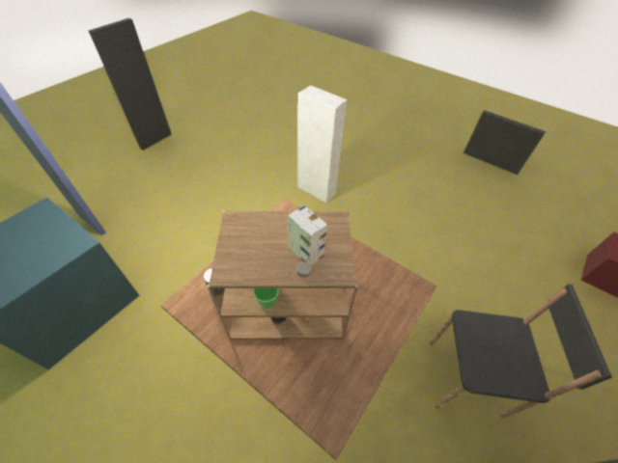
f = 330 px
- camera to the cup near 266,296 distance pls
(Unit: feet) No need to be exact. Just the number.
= 4
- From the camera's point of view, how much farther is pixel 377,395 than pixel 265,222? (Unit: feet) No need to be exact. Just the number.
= 3
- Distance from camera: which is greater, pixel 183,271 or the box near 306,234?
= pixel 183,271
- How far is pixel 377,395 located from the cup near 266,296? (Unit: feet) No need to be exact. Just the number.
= 4
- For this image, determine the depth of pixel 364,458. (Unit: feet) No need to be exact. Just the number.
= 6
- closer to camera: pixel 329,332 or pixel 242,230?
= pixel 242,230
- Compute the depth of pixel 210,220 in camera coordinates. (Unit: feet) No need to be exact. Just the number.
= 9
